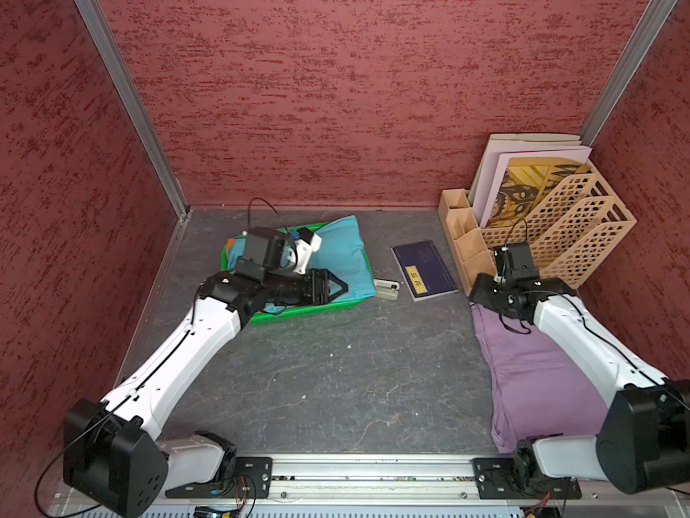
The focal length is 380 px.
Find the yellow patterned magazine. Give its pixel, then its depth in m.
(525, 183), 0.996 m
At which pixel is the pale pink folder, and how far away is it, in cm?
(501, 149), 100.0 cm
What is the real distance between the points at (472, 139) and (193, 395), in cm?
96.5
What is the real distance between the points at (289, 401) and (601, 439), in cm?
60.1
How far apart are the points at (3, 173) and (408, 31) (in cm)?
81.2
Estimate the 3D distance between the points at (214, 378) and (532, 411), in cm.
71.7
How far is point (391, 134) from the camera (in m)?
1.053
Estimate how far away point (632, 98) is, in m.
0.894
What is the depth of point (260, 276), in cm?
59.9
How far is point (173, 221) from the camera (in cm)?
125.0
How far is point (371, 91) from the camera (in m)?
0.947
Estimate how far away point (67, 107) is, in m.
0.757
